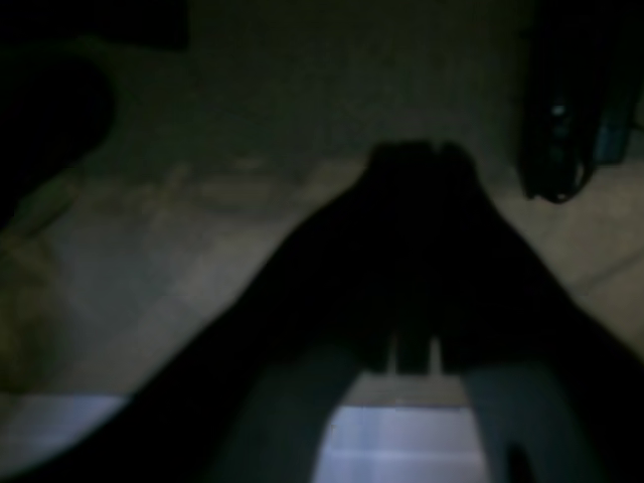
Question: What's the extra depth of the spot at (55,438) beyond the spot at (114,113) in mm? Number only.
Answer: 417

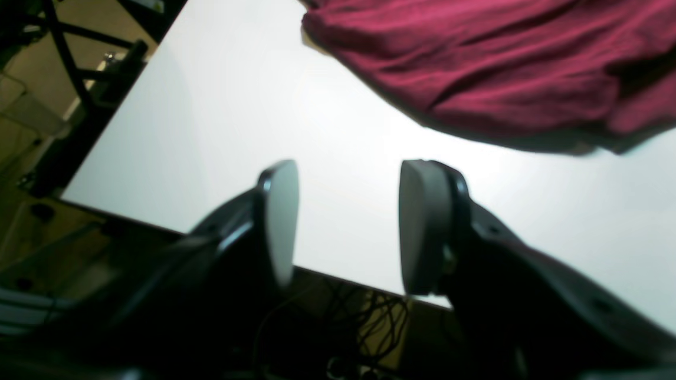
Question: What's the extra depth of the spot at (382,46) beyond the t-shirt near (500,55) in mm? Number only.
Answer: 45

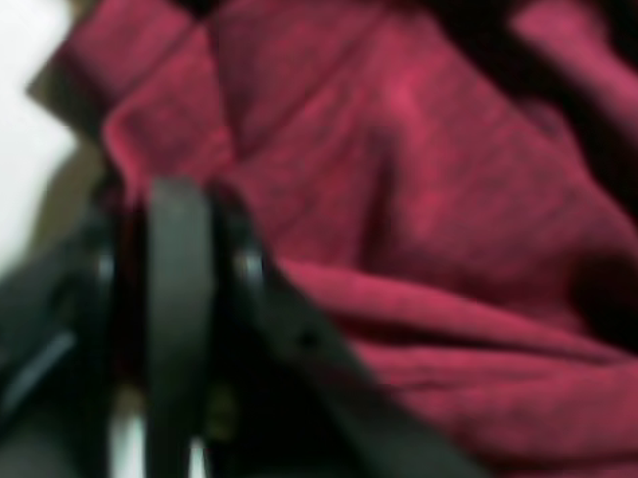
Question: What's the extra depth of the t-shirt near (484,118) beyond the spot at (30,340) in mm? Number only.
Answer: 62

